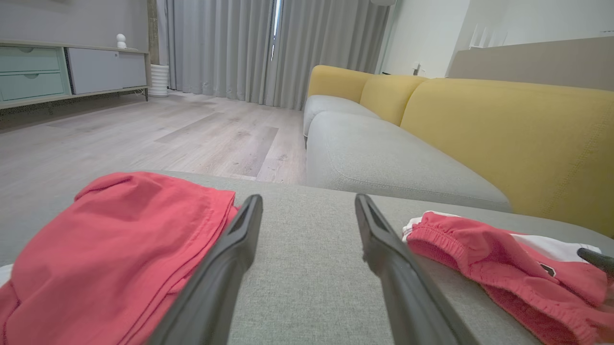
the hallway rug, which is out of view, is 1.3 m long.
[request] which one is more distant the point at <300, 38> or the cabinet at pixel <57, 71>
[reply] point at <300, 38>
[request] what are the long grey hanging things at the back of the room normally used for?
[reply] covering a window and blocking light
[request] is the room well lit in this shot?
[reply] yes, the room is bright and evenly lit.
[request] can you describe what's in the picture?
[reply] a gripper is over a grey cushioned surface with red clothing on both sides, in a living room with a yellow and grey sofa, a low cabinet and grey curtains.
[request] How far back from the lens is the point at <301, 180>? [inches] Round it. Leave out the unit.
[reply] 51
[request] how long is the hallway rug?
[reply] 1.3 m
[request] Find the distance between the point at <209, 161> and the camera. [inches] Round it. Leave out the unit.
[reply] 52
